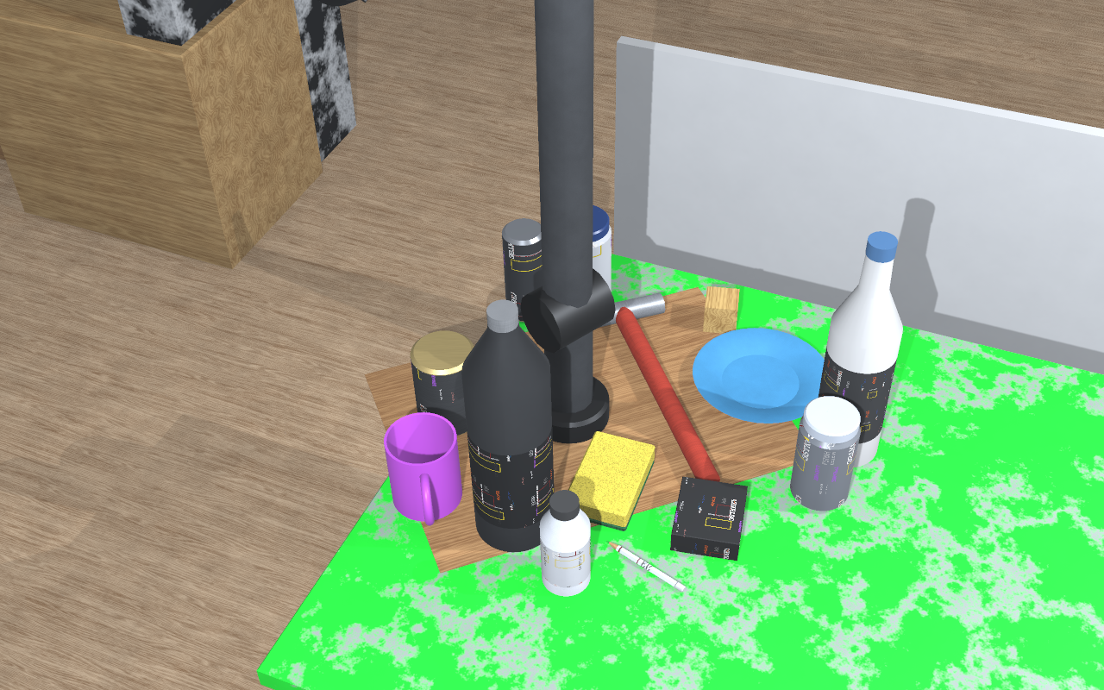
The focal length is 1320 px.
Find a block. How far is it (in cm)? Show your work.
Pixel: (720, 310)
Opposite edges: (719, 332), (723, 287)
Size in the image = sqrt((723 - 719)^2 + (332 - 287)^2) = 45 px
Physical size ≈ 5.7 cm
Distance from the camera = focal length * physical size / size in the image = 1320 * 5.7 / 45 = 167.2 cm
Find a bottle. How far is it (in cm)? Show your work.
Pixel: (509, 431)
Opposite edges: (467, 428), (551, 423)
Size in the image = sqrt((551 - 467)^2 + (428 - 423)^2) = 84 px
Physical size ≈ 8.5 cm
Distance from the camera = focal length * physical size / size in the image = 1320 * 8.5 / 84 = 133.6 cm
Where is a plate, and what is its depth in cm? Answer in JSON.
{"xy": [758, 374], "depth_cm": 161.8}
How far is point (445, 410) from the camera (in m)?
1.521
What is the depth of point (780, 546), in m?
1.430
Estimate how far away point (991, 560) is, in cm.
141.0
